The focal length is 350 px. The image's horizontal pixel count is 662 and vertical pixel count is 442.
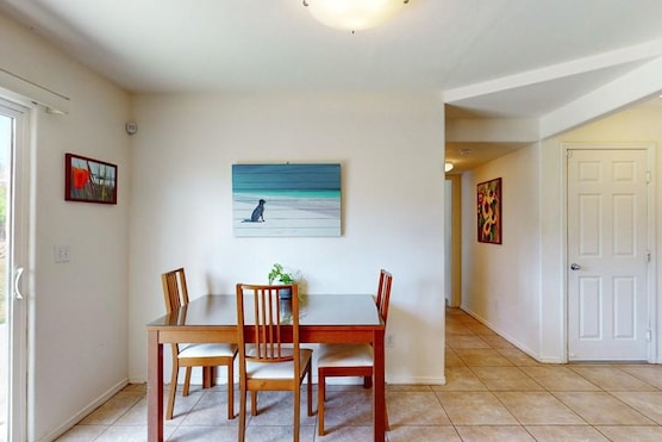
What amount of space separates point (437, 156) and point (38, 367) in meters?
3.09

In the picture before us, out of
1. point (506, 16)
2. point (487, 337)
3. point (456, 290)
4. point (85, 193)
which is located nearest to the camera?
point (506, 16)

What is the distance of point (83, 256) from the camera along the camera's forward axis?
2455 mm

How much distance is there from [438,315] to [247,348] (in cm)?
159

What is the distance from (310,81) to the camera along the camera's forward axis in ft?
8.99

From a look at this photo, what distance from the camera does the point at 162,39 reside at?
84.0 inches

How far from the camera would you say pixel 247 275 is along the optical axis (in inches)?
117

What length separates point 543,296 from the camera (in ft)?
11.1

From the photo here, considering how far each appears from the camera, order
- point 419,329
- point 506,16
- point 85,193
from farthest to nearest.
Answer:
1. point 419,329
2. point 85,193
3. point 506,16

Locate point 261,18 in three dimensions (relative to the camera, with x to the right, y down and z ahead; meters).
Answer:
(-0.37, -1.08, 1.89)

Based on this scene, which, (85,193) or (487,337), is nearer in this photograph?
(85,193)

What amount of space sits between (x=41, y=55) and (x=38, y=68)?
84 mm

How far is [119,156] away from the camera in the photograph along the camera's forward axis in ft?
9.40

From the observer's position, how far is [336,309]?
245 centimetres

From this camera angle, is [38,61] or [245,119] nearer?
[38,61]

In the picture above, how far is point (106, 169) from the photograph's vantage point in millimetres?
2689

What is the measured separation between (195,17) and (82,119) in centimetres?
122

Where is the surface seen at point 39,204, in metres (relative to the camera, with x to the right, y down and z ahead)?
(-1.74, -0.10, 2.12)

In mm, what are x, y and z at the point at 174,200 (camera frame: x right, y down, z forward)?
(-1324, -171, 2986)

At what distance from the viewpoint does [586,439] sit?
6.94ft

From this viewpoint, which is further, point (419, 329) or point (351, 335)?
point (419, 329)

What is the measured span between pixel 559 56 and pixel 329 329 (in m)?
2.30

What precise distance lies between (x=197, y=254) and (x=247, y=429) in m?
1.41
